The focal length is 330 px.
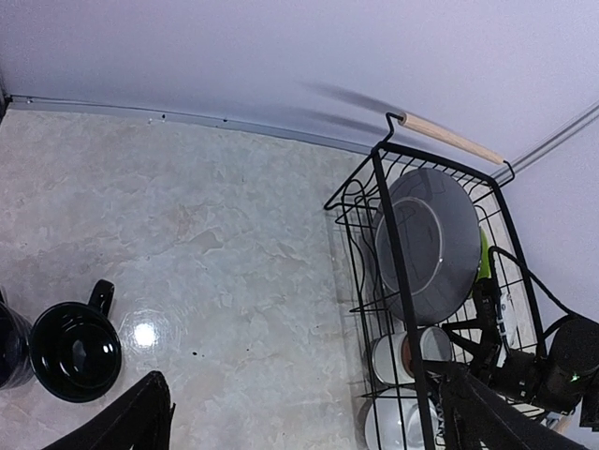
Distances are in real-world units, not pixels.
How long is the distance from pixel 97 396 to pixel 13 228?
0.790 ft

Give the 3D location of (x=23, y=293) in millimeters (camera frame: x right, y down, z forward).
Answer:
(-314, 77, 278)

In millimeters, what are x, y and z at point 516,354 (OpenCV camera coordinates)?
(237, 141, 291)

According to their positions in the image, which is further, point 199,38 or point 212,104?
point 212,104

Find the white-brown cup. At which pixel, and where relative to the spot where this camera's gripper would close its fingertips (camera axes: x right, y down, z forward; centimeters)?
[399, 353], offset (12.1, 10.8, 28.3)

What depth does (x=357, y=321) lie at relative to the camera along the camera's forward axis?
462 mm

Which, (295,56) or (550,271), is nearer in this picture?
(295,56)

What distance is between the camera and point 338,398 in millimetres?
399

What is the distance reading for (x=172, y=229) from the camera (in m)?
0.397

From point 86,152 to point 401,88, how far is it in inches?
19.37

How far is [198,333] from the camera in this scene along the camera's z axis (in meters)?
0.360

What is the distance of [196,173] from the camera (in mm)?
444

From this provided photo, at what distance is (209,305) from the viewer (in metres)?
0.380

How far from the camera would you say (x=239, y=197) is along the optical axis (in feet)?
1.510

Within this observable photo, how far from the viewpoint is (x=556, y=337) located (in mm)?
239

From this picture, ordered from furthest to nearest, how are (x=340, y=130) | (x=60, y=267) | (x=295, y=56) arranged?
(x=340, y=130)
(x=295, y=56)
(x=60, y=267)

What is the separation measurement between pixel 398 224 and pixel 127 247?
0.344 meters

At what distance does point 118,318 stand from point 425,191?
0.399 meters
